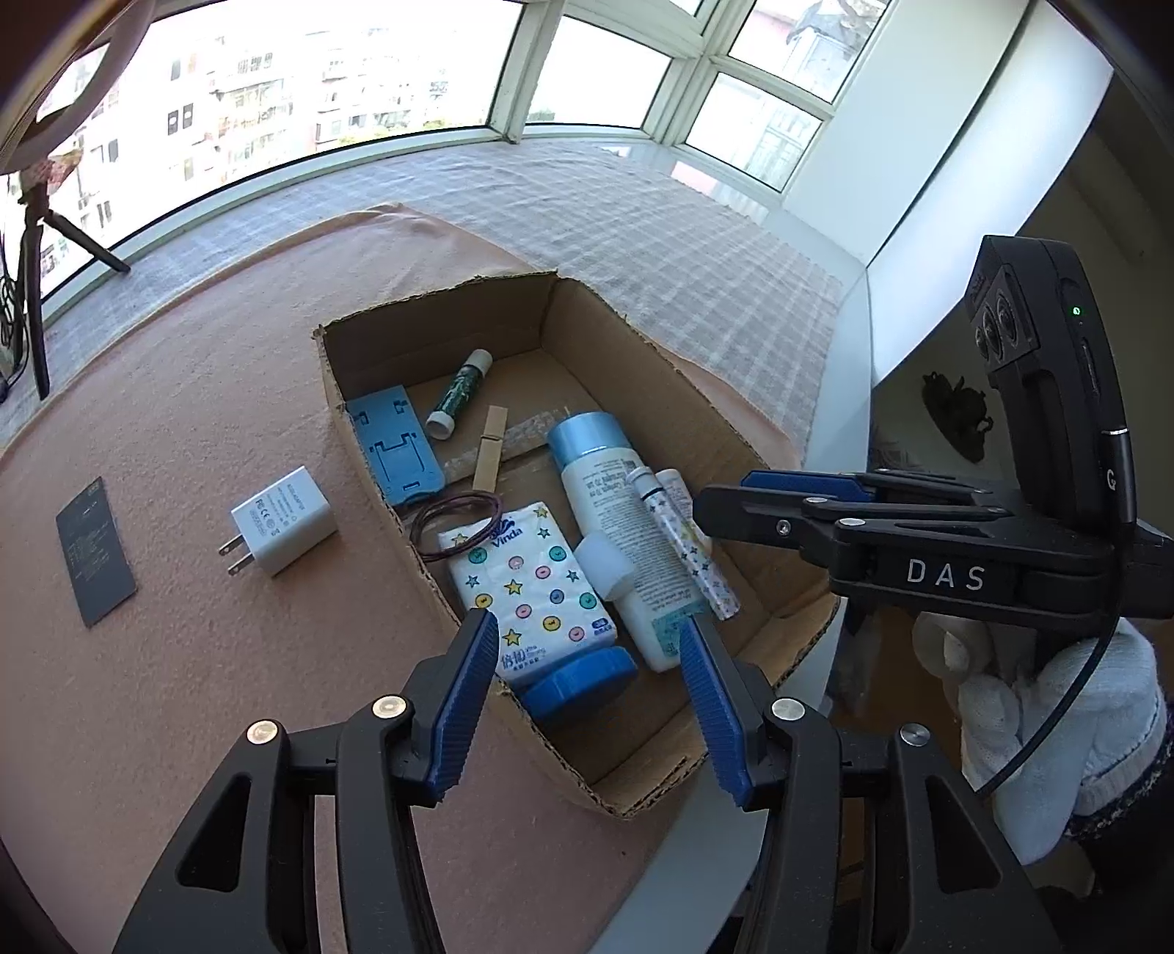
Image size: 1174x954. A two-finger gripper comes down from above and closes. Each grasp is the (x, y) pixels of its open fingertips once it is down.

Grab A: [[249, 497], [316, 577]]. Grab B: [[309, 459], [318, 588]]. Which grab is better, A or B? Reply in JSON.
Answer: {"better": "A", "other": "blocked"}

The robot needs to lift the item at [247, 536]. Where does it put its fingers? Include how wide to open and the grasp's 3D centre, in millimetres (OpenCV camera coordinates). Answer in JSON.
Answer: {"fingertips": [[263, 481], [327, 577]], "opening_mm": 71, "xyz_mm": [-150, 13, 193]}

